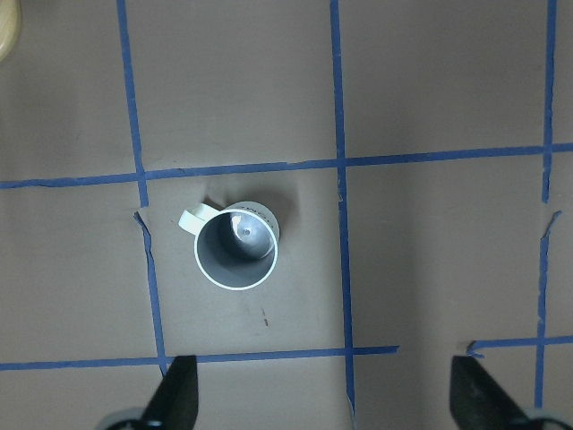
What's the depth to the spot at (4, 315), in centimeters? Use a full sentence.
In this image, the depth of the spot at (4, 315) is roughly 53.3 centimeters.

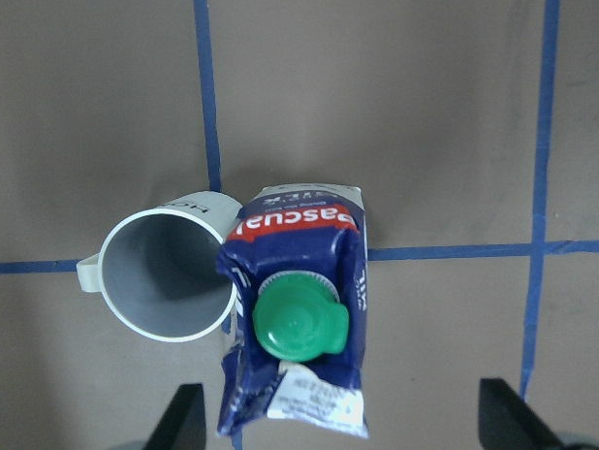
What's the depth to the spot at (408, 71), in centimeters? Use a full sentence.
In this image, the depth of the spot at (408, 71) is roughly 32.0 centimeters.

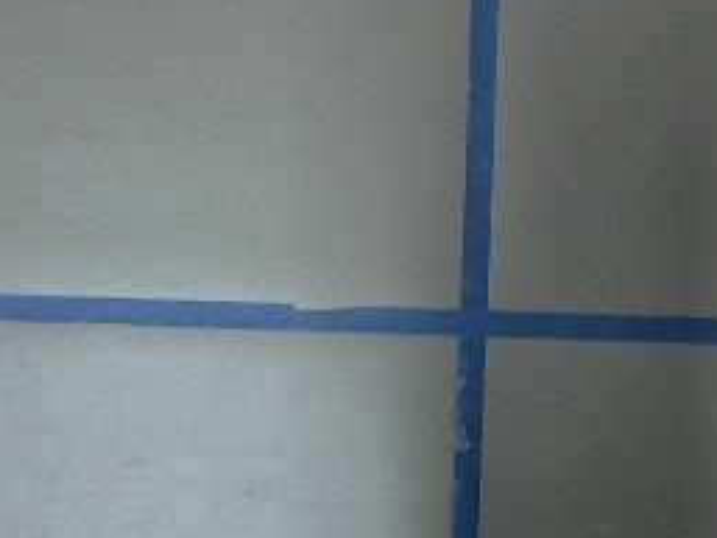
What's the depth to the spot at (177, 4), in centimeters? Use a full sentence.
In this image, the depth of the spot at (177, 4) is roughly 45.5 centimeters.

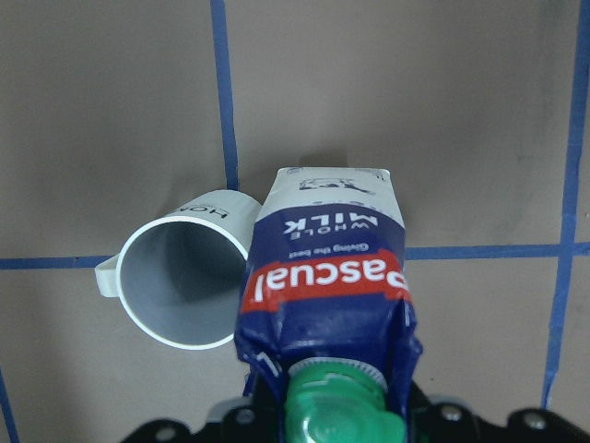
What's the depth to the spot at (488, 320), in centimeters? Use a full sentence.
In this image, the depth of the spot at (488, 320) is roughly 33.4 centimeters.

